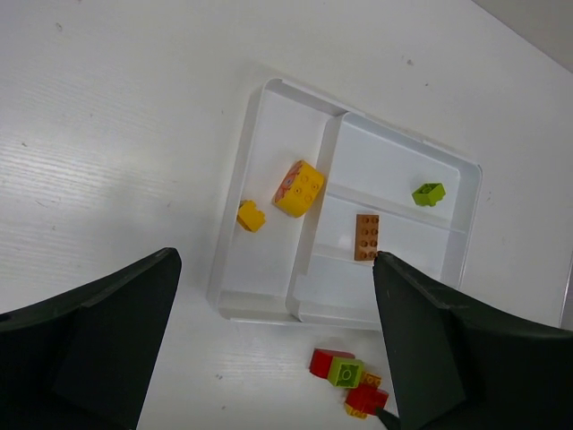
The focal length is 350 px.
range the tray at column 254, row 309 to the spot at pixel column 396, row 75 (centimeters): 37.8
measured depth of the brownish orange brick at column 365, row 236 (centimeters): 48.0
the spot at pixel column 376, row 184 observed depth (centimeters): 49.4
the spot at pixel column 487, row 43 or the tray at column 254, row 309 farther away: spot at pixel column 487, row 43
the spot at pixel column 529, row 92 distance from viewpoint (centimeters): 63.3
